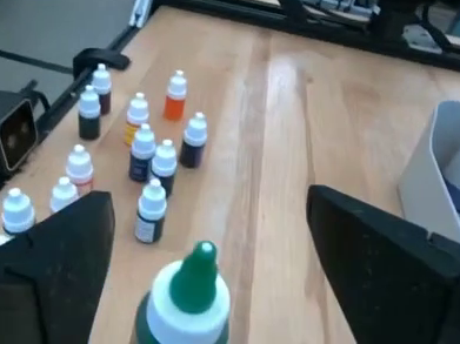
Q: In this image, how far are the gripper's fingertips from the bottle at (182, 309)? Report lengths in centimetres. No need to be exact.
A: 4
